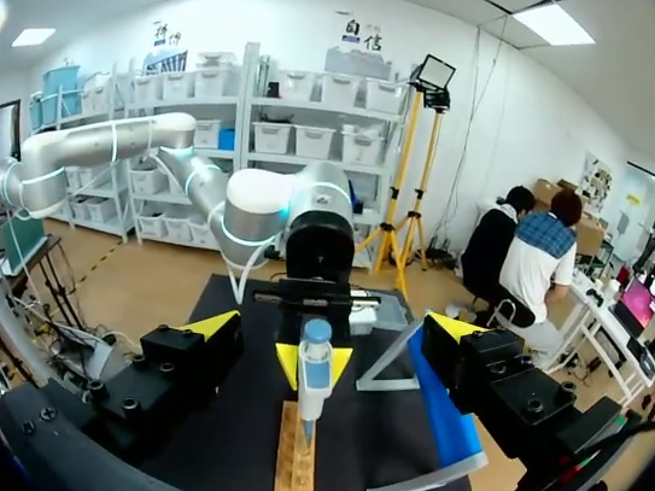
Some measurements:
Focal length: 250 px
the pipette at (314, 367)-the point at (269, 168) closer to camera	The pipette at (314, 367).
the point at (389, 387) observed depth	0.5 m.
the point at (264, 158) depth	1.8 m.
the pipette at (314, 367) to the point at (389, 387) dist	0.5 m.
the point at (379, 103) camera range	1.6 m.
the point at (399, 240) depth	2.5 m.
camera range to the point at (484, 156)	2.2 m.
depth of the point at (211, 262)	2.1 m.
